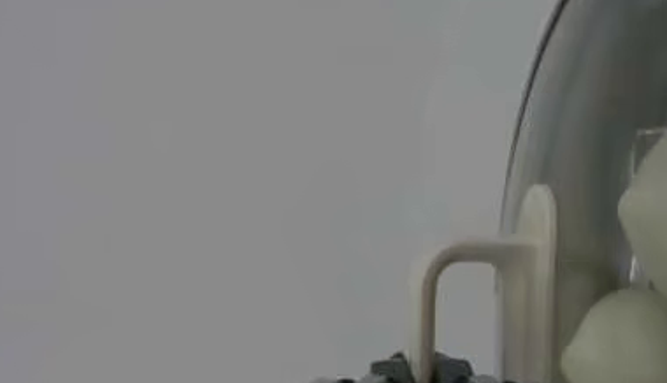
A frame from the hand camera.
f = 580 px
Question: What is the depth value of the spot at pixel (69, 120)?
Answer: roughly 55.4 cm

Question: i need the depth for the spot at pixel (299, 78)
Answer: roughly 53.4 cm

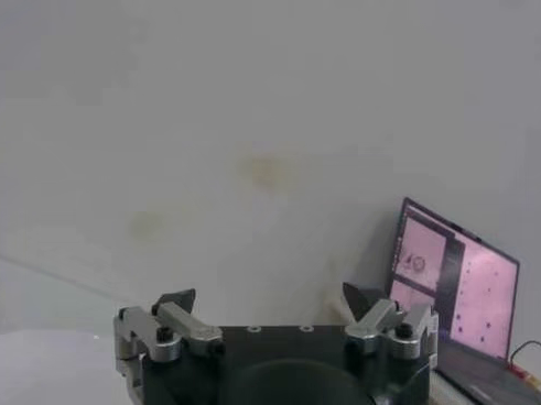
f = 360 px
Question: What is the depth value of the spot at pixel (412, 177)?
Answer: roughly 78.2 cm

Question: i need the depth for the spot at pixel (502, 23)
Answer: roughly 81.0 cm

